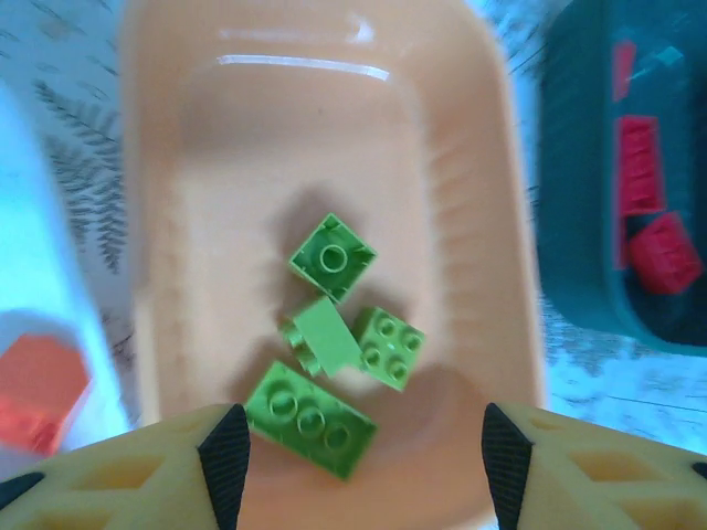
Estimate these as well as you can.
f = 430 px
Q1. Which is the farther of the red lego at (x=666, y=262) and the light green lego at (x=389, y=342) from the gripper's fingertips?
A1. red lego

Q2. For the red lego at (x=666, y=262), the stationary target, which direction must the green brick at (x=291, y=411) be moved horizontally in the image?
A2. right

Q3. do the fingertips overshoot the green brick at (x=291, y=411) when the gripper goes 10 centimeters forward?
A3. Yes.

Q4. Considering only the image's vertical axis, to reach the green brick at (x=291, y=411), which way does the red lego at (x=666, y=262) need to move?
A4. down

